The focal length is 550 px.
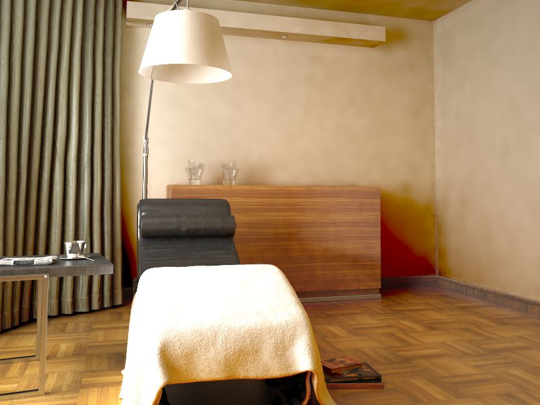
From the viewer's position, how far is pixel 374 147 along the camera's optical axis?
493 cm

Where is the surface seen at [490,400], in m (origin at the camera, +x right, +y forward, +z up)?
(0.89, 2.30, -0.80)

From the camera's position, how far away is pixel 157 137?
14.5 ft

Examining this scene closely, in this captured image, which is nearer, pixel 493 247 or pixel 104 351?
pixel 104 351

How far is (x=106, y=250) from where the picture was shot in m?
4.03

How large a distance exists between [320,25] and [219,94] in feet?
3.37

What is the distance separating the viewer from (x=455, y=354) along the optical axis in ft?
9.67

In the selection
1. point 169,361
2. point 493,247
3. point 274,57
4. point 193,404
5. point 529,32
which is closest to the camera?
point 169,361

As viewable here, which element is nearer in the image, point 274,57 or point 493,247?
point 493,247

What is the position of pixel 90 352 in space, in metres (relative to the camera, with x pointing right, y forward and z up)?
(-0.94, 2.99, -0.78)

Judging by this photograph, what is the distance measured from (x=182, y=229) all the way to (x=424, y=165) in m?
2.68

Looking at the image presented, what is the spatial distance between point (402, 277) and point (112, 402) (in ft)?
10.8

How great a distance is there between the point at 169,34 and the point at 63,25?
1609 mm

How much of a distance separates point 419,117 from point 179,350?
148 inches

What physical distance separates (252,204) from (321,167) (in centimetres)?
90

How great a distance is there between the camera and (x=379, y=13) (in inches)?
191

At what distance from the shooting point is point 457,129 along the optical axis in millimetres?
4760

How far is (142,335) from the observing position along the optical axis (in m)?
2.03

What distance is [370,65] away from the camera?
4.91 metres

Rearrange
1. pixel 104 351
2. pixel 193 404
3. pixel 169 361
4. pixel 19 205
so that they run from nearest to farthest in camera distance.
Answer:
pixel 169 361 < pixel 193 404 < pixel 104 351 < pixel 19 205

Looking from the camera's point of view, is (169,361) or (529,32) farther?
(529,32)

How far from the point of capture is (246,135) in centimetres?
462

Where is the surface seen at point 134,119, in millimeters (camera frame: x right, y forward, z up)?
(-1078, 4376, 660)
